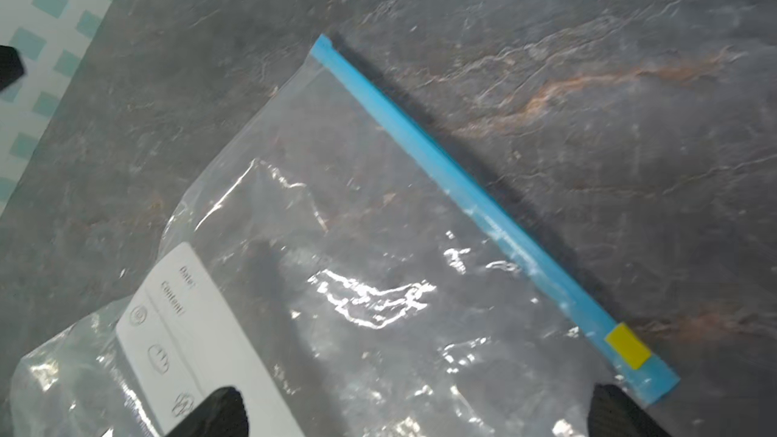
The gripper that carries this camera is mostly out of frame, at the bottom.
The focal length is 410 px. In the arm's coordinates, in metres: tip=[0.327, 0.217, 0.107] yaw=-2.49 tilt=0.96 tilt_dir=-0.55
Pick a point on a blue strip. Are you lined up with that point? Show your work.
Blue strip: pixel (652, 380)
Where the gripper would land if lowered vertically: (517, 394)
Error right in the image ≈ 0.052 m
Error up in the image ≈ 0.006 m
Image right, in the arm's axes = (cos(yaw), sin(yaw)) = (cos(-2.49), sin(-2.49)) = (-0.795, -0.606)
Image up, in the arm's axes = (-sin(yaw), cos(yaw)) = (0.606, -0.795)
Move = error right × image right + error up × image up = 0.052 × (-0.795, -0.606) + 0.006 × (0.606, -0.795) = (-0.038, -0.036) m
Target = tip + move = (0.327, 0.217) + (-0.038, -0.036) = (0.289, 0.181) m
Distance to move = √((-0.038)² + (-0.036)²) = 0.052 m
Lined up (within 0.02 m)? 0.052 ≥ 0.02, so no
